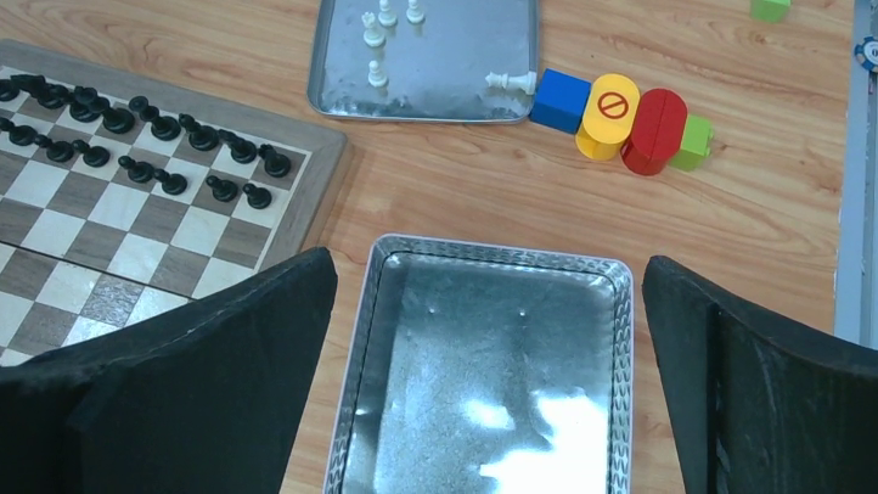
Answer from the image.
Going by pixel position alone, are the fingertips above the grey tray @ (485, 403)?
Yes.
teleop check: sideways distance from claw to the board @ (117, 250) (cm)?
25.7 cm left.
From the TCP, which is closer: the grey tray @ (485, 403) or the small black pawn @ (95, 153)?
The grey tray.
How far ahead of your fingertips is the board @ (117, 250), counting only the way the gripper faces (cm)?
11.3 cm.
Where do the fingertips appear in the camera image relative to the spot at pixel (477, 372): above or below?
Above.
